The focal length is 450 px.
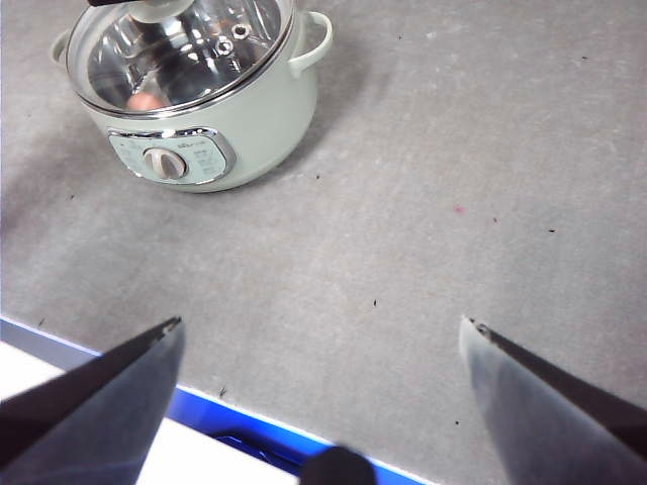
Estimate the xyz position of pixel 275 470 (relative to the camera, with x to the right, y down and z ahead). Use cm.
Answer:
(-4.7, 19.1, 38.0)

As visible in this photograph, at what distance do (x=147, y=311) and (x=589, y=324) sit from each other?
0.415 meters

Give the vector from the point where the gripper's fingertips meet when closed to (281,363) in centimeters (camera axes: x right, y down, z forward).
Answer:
(-4.6, 8.7, 28.5)

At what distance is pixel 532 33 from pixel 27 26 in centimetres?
75.2

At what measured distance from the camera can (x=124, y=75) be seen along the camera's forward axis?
19.48 inches

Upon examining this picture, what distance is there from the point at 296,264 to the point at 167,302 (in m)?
0.137

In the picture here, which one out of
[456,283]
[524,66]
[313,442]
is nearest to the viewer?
[313,442]

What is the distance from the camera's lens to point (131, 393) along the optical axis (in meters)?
0.098

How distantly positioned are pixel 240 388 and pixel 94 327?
0.169 meters

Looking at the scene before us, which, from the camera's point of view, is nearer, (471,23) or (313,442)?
(313,442)

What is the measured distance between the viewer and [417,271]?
17.41 inches

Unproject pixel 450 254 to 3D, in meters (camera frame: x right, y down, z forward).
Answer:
(0.116, 0.013, 0.445)

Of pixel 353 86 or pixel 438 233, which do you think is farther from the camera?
pixel 353 86

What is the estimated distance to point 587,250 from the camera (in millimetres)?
428

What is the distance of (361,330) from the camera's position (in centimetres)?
42.2

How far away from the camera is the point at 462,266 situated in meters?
0.438

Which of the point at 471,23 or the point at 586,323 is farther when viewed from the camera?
the point at 471,23

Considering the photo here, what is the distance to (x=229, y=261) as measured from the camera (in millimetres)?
476

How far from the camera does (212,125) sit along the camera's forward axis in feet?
1.368

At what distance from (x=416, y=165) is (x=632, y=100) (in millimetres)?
246

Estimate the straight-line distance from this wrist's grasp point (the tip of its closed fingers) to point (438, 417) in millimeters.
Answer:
287

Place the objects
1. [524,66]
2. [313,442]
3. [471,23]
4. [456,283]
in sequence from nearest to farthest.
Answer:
1. [313,442]
2. [456,283]
3. [524,66]
4. [471,23]

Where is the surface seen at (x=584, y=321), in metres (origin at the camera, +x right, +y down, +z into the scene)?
(0.220, 0.070, 0.398)

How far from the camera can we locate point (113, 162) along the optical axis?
0.562m

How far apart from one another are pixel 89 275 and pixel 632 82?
2.075 ft

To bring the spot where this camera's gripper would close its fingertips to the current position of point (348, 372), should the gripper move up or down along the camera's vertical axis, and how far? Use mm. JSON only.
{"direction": "down", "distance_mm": 91}

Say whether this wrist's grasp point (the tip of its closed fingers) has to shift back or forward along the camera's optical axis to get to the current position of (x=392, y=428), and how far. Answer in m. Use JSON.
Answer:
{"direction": "forward", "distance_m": 0.246}
